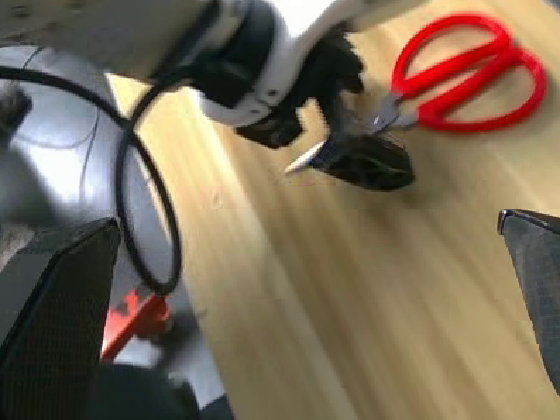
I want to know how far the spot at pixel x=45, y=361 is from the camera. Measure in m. 0.072 meters
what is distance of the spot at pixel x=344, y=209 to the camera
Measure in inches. 12.6 inches
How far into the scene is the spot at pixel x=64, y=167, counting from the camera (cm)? 124.3 centimeters
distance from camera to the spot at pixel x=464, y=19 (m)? 0.360 meters
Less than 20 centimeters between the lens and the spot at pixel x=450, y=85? no
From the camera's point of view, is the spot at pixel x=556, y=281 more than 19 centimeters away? no
